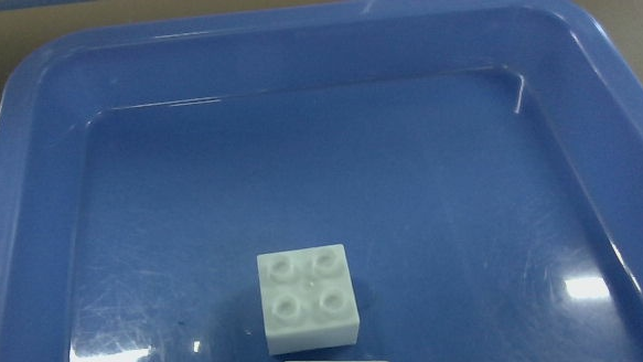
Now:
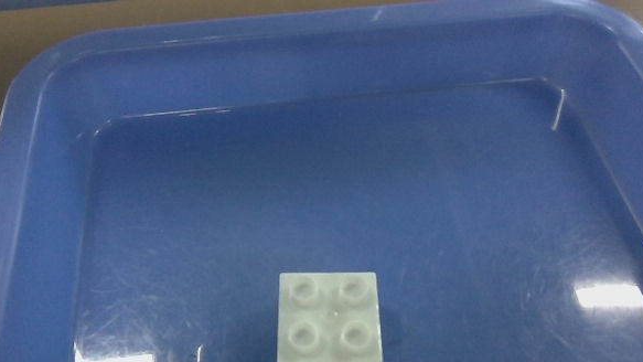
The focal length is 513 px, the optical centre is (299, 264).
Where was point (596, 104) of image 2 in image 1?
[552, 89]
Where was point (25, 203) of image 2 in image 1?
[24, 187]
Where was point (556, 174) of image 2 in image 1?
[515, 155]
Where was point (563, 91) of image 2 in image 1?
[522, 77]
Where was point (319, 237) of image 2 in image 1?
[296, 216]
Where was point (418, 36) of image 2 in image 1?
[386, 29]
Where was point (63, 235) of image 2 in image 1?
[59, 218]
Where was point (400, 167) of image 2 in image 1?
[372, 150]
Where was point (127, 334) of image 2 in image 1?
[120, 305]
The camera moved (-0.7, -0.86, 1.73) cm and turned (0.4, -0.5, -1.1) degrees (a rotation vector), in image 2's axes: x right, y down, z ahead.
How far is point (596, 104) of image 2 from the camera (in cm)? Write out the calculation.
Match in image 1: (552, 89)
Lens distortion: small
Corrected for the turn = (552, 89) rotated by (-0.4, 0.5, 1.1) degrees = (560, 97)
Disparity in x = 560 - 596 = -36 px
Pixels from centre = 560 - 299 = 261 px
Depth = (focal length · move right - pixels from centre · move ahead) / disparity = (513 · (-0.7) - 261 · 1.73) / (-36) = (-359.1 - 451.53) / (-36) = -810.63 / (-36) = 22.5 cm
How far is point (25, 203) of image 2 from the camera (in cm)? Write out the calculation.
Match in image 1: (24, 187)
Lens distortion: small
Corrected for the turn = (24, 187) rotated by (-0.4, 0.5, 1.1) degrees = (32, 186)
Disparity in y = 186 - 203 = -17 px
Pixels from centre = 186 - 264 = -78 px
Depth = (focal length · move down - pixels from centre · move ahead) / disparity = (513 · (-0.86) - (-78) · 1.73) / (-17) = (-441.18 - (-134.94)) / (-17) = -306.24 / (-17) = 18.0 cm
